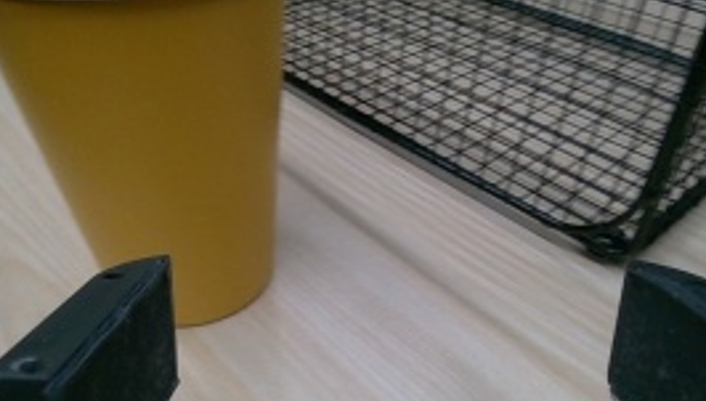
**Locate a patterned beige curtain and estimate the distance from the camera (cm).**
This photo doesn't show any patterned beige curtain.

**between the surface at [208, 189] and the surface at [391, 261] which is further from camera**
The surface at [391, 261]

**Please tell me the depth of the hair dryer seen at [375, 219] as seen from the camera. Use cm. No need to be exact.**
This photo doesn't show any hair dryer.

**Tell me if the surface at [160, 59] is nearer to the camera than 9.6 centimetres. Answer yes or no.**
No

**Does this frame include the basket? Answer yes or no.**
Yes

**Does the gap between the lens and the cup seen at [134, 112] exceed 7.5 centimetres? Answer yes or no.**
Yes

